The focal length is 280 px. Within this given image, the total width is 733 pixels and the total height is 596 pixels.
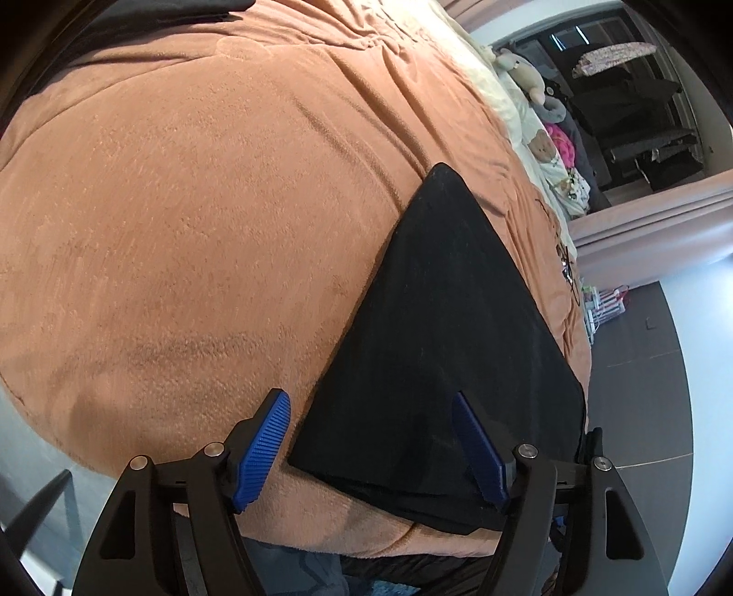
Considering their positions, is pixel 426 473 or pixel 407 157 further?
pixel 407 157

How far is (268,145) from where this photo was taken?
136 mm

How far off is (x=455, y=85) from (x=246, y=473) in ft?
2.64

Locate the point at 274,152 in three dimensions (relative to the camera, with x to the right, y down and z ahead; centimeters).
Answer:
(-5.4, -9.6, 13.9)

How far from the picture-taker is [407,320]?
167mm

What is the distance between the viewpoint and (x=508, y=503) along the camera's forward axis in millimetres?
58

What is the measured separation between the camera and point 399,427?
0.459ft

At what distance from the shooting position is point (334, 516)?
0.11 m

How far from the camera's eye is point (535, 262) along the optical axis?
1.620 feet

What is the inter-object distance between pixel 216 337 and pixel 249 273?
32mm

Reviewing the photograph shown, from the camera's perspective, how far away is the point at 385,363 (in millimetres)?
147

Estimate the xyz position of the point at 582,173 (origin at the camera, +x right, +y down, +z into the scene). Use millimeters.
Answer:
(1343, -905, 1216)

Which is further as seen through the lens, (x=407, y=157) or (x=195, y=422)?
(x=407, y=157)

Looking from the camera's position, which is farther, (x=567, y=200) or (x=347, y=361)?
(x=567, y=200)

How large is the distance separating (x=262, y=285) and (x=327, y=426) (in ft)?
0.22

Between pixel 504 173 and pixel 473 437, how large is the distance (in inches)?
22.67

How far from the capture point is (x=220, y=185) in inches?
4.39

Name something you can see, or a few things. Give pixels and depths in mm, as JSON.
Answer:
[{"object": "black pants", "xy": [440, 330], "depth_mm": 184}, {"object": "wide bed", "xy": [193, 193], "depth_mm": 101}]
